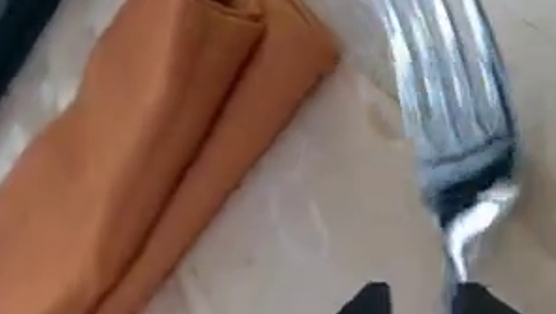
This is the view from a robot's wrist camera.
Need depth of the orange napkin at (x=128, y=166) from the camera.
Approximately 22 centimetres.
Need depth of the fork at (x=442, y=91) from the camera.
Approximately 16 centimetres.
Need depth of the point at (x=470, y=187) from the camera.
Approximately 14 centimetres.
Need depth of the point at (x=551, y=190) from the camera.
Approximately 12 centimetres.
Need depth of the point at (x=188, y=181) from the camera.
Approximately 22 centimetres.
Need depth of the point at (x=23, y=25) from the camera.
Approximately 44 centimetres.
